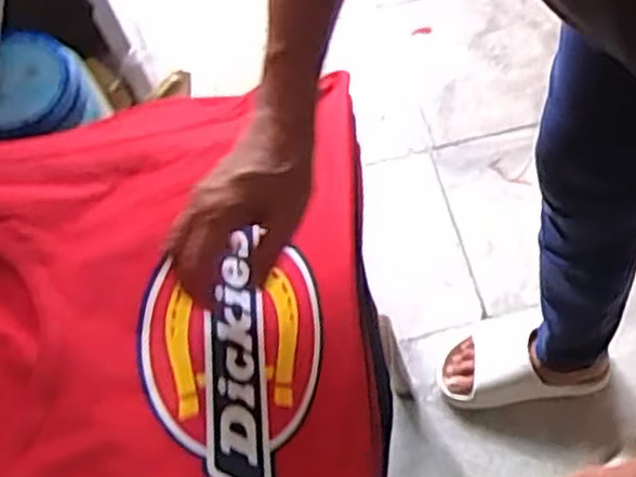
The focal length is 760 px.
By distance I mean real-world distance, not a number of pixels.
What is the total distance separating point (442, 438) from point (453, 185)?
1.328ft

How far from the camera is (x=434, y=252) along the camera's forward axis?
1.142 metres

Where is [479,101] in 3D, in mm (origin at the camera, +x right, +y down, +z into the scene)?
(273, -227, 1262)

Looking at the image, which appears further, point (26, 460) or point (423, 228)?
point (423, 228)

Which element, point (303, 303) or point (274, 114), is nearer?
point (274, 114)

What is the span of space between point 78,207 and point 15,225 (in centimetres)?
4.6

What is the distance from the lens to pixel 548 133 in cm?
63.8

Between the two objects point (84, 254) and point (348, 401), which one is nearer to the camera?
point (348, 401)

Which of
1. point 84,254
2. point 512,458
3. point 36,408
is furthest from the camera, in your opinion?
point 512,458

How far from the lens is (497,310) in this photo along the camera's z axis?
1.080 meters

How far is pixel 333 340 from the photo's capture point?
0.550 m

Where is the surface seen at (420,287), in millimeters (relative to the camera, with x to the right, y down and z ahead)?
(154, 73, 1115)

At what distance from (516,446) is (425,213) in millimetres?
383

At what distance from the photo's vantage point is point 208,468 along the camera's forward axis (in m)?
0.531

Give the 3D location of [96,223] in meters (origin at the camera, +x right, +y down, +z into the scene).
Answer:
(-0.164, -0.009, 0.619)

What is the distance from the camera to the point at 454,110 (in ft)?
4.134

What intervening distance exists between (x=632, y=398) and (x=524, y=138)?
451mm

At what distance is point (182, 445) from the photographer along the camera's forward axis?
0.541m

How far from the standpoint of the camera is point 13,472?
52.7cm

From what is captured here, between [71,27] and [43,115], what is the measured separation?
11.60 inches

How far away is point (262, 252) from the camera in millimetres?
510

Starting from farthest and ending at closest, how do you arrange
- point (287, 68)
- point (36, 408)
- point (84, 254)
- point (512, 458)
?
point (512, 458) → point (84, 254) → point (36, 408) → point (287, 68)

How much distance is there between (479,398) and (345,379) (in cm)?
55.3
